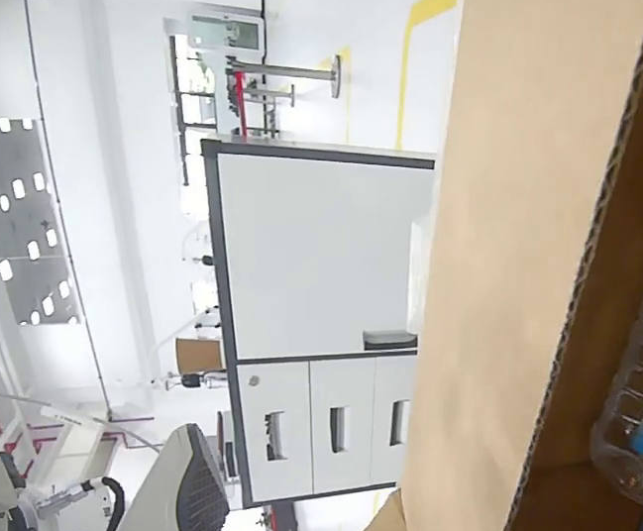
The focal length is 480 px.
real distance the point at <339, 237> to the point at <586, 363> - 66 cm
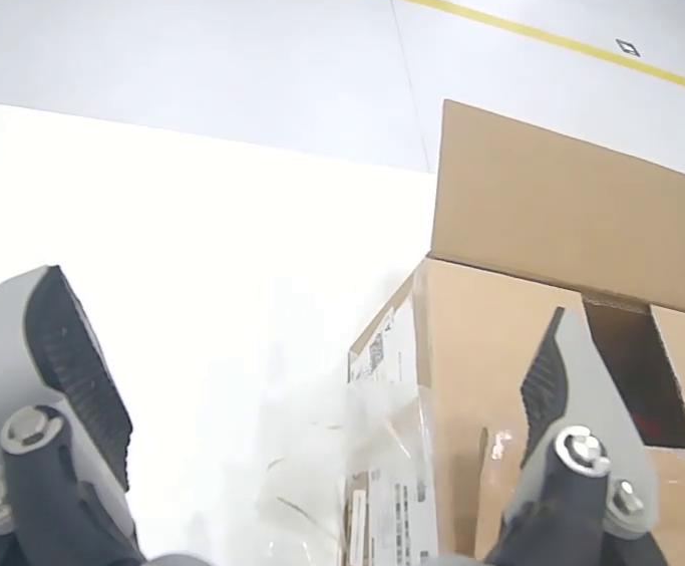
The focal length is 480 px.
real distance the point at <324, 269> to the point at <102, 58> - 130 cm
